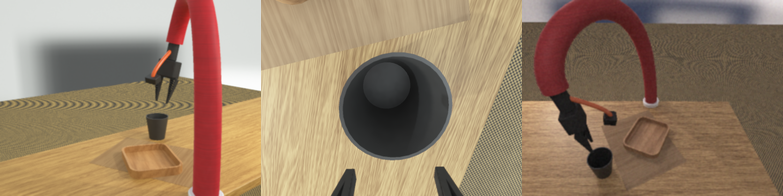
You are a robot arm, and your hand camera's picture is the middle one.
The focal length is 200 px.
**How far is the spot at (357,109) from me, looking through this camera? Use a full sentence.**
Measured from the camera, the spot at (357,109) is 19.7 centimeters away.

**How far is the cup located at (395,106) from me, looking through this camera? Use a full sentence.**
Measured from the camera, the cup located at (395,106) is 25.1 centimeters away.

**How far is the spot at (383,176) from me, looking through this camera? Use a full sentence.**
Measured from the camera, the spot at (383,176) is 28.4 centimeters away.

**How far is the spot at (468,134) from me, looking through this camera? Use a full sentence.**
Measured from the camera, the spot at (468,134) is 28.0 centimeters away.

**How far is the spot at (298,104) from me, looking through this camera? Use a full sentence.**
Measured from the camera, the spot at (298,104) is 24.1 centimeters away.

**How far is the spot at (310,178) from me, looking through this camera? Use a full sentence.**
Measured from the camera, the spot at (310,178) is 27.2 centimeters away.

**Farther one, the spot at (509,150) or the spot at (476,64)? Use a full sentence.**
Between the spot at (509,150) and the spot at (476,64), the object deeper in the scene is the spot at (509,150).

